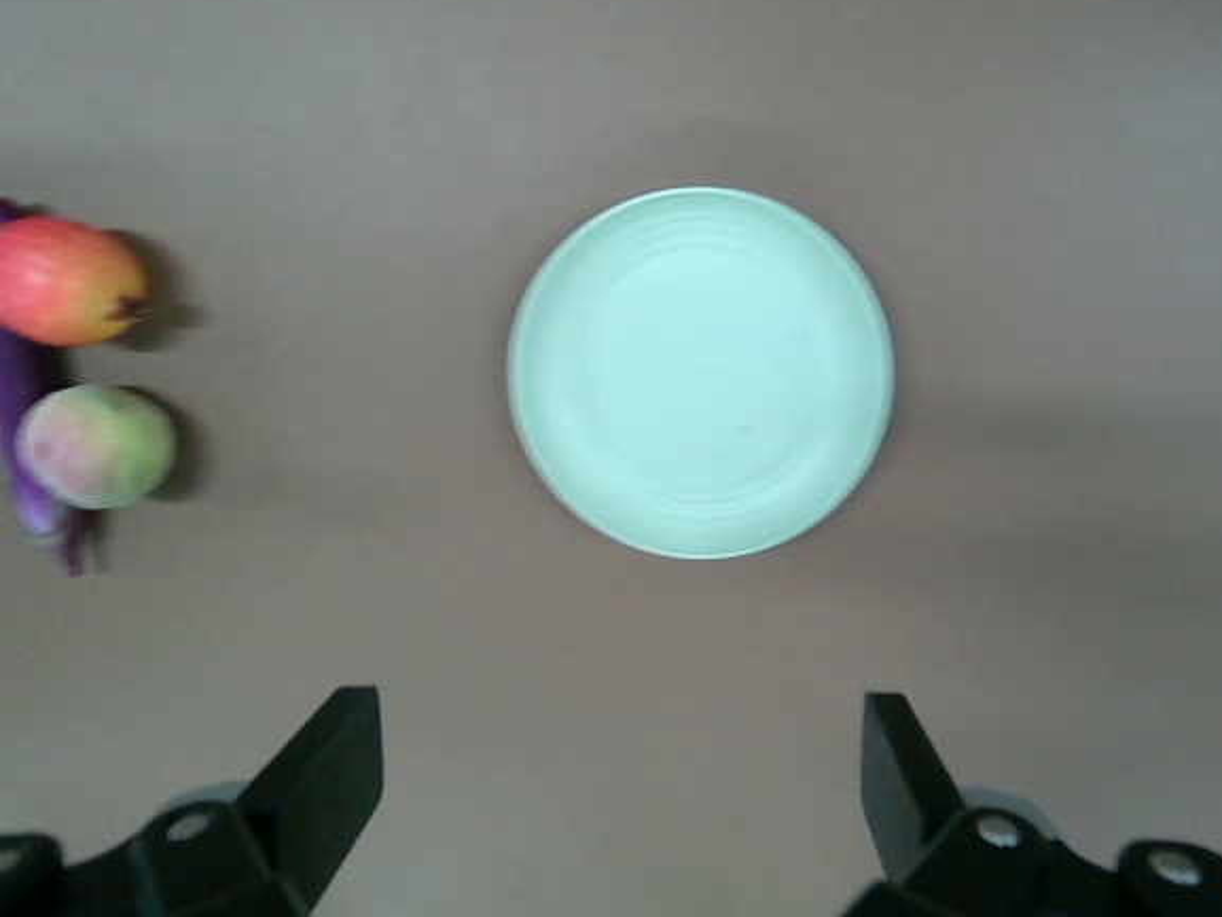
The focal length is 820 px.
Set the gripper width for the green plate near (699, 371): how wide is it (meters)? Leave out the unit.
0.232
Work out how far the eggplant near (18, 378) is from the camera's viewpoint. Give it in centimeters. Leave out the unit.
52.1
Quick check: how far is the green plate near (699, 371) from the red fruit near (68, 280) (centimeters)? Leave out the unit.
37.0
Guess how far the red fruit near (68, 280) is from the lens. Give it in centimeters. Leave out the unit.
46.8
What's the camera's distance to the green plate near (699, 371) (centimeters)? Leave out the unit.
51.1
